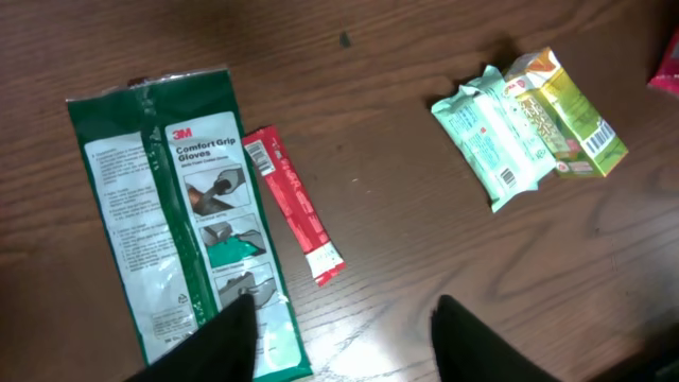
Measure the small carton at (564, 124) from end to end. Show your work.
Real size ≈ 13.9 cm
Edge pixels: (515, 60), (604, 176)
Apparent size = sqrt((604 - 515)^2 + (176 - 60)^2) = 146 px
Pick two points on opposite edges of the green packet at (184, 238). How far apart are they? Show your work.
Real size ≈ 13.1 cm
Edge pixels: (114, 258), (263, 217)
Apparent size = sqrt((263 - 114)^2 + (258 - 217)^2) = 155 px
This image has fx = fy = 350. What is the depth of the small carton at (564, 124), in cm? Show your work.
Depth = focal length * real size / apparent size = 350 * 13.9 / 146 = 33.3 cm
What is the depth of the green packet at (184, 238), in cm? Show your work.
Depth = focal length * real size / apparent size = 350 * 13.1 / 155 = 29.6 cm
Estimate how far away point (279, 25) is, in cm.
32.7
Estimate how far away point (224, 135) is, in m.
0.312
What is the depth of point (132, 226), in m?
0.298
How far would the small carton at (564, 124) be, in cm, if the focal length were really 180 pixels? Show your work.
Depth = focal length * real size / apparent size = 180 * 13.9 / 146 = 17.1 cm
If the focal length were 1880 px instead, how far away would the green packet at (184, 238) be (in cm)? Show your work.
Depth = focal length * real size / apparent size = 1880 * 13.1 / 155 = 158.9 cm
